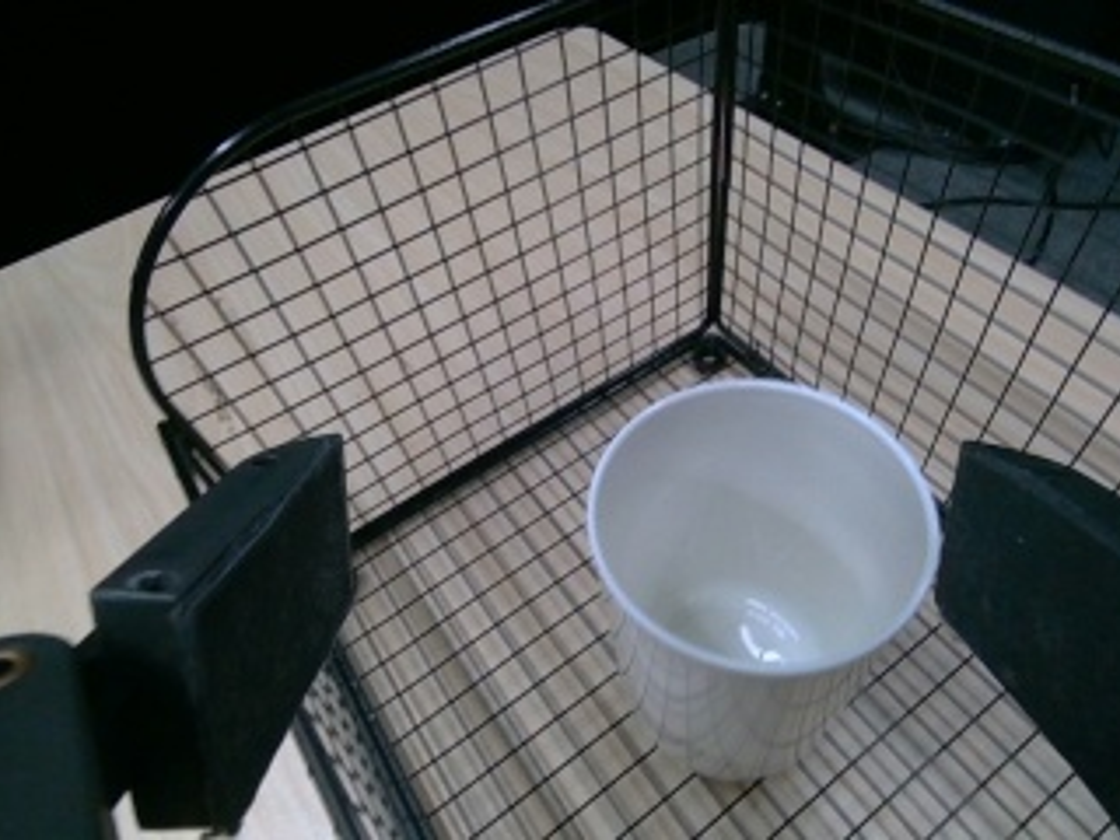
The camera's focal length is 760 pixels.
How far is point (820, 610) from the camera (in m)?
0.229
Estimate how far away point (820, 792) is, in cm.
22.6
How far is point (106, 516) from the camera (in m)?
0.317
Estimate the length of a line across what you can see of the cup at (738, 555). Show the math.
True size ~ 7.1 cm
Edges: (611, 442), (867, 669)
Size in pixels = sqrt((867 - 611)**2 + (669 - 442)**2) = 342 px
